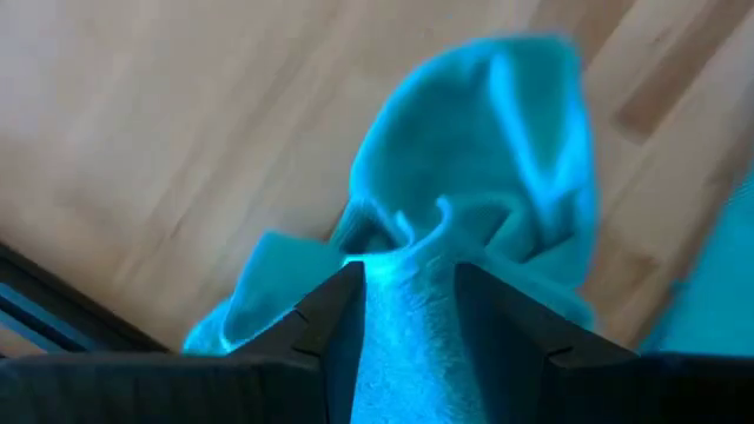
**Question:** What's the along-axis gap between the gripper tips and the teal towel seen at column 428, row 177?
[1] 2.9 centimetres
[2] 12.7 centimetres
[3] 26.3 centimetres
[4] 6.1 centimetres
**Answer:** 4

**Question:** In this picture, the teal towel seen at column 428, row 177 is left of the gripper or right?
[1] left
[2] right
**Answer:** 2

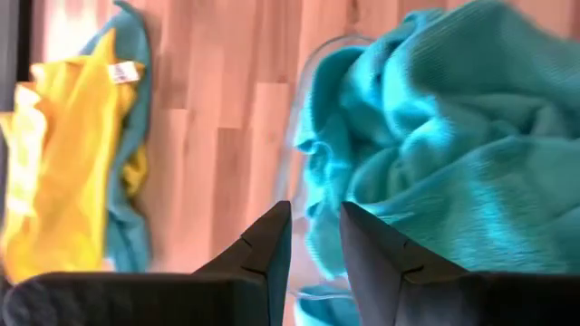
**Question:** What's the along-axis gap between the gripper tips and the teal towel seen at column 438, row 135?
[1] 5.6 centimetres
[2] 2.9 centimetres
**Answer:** 1

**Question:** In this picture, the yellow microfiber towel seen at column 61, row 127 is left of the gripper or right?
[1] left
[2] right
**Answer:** 1

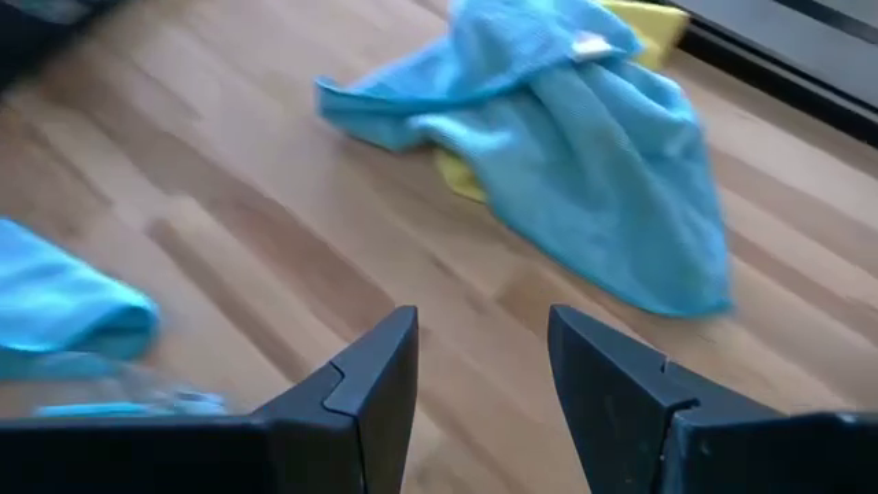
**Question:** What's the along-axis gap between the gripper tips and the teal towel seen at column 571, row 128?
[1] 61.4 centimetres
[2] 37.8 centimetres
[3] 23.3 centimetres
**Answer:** 3

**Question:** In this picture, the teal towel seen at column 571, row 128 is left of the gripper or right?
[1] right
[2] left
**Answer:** 1

